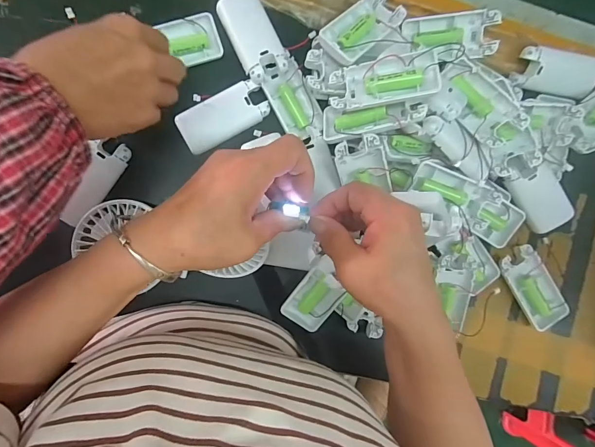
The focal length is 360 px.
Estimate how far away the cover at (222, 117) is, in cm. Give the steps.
Opposite edges: (186, 144), (266, 101)
Actual span ≈ 9.3 cm
Apparent span = √((266 - 186)² + (144 - 101)²) = 91 px
Distance = focal length · actual span / apparent span = 360 · 9.3 / 91 = 36.8 cm
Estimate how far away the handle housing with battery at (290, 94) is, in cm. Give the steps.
Opposite edges: (268, 52), (309, 135)
Actual span ≈ 9.5 cm
Apparent span = √((309 - 268)² + (135 - 52)²) = 93 px
Distance = focal length · actual span / apparent span = 360 · 9.5 / 93 = 36.8 cm
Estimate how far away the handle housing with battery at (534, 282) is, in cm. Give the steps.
Opposite edges: (515, 248), (557, 322)
Actual span ≈ 9.7 cm
Apparent span = √((557 - 515)² + (322 - 248)²) = 85 px
Distance = focal length · actual span / apparent span = 360 · 9.7 / 85 = 41.1 cm
